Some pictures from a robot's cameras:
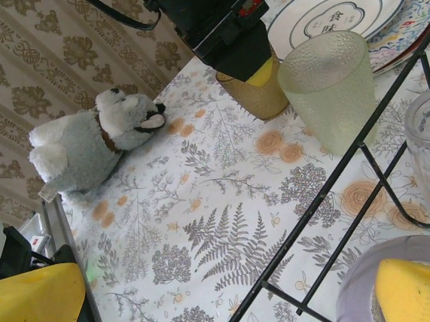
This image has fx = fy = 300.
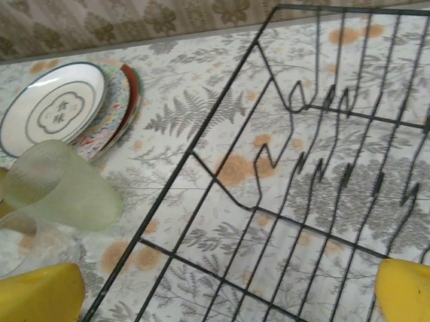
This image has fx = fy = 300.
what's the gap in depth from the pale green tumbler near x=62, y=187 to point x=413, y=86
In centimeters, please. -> About 6.4cm.
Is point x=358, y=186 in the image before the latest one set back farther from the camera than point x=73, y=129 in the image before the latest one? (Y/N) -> N.
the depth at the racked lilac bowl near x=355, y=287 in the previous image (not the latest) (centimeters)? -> About 17.5cm.
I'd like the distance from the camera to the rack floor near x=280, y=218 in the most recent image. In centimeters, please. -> About 29.6cm.
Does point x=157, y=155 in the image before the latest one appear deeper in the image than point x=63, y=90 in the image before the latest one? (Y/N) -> N.
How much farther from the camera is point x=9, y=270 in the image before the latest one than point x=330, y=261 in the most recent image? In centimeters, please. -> 6.6cm.
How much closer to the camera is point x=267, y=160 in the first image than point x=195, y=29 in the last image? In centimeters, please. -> 18.9cm.
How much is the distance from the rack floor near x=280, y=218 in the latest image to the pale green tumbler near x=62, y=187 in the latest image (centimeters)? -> About 21.6cm.
